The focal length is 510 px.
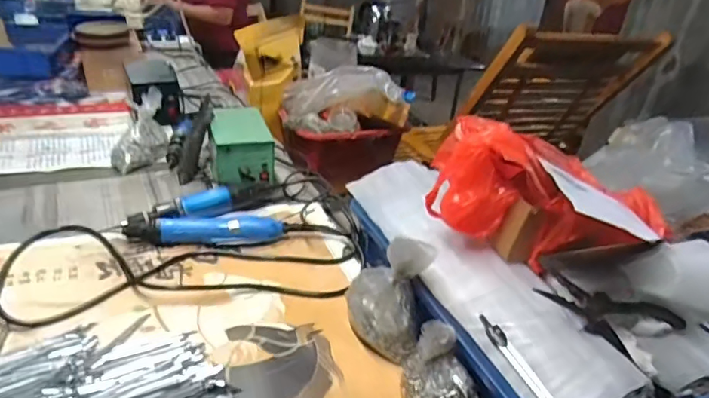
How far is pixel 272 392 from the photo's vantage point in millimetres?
503

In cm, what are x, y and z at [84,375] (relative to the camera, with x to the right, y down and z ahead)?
(-25.7, 16.8, 48.5)

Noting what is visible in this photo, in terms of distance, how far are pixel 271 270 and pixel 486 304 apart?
0.289 metres

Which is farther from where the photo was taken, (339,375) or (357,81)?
(357,81)

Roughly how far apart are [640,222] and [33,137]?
1.044 m

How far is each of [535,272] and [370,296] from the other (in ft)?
0.596

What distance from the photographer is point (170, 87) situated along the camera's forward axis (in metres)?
1.085

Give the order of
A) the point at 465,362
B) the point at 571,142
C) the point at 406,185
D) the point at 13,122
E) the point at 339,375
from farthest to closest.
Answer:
the point at 571,142
the point at 13,122
the point at 406,185
the point at 339,375
the point at 465,362

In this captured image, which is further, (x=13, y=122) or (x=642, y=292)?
(x=13, y=122)

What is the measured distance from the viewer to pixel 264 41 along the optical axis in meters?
1.159

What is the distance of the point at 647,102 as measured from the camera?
1.605 metres

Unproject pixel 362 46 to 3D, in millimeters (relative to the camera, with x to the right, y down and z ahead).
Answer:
(39, -753, 2511)

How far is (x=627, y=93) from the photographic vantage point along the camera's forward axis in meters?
1.603

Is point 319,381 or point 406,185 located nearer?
point 319,381

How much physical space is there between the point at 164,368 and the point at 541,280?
0.393 metres

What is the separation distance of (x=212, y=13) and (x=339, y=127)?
1501mm

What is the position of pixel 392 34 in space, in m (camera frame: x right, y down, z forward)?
(0.200, -0.867, 2.679)

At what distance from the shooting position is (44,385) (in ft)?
1.448

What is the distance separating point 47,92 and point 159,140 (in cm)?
47.4

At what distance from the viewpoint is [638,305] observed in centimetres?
50.4

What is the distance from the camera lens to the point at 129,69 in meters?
1.093

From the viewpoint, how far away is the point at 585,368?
0.443 m

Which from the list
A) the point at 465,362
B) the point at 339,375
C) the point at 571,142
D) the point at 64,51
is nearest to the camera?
the point at 465,362
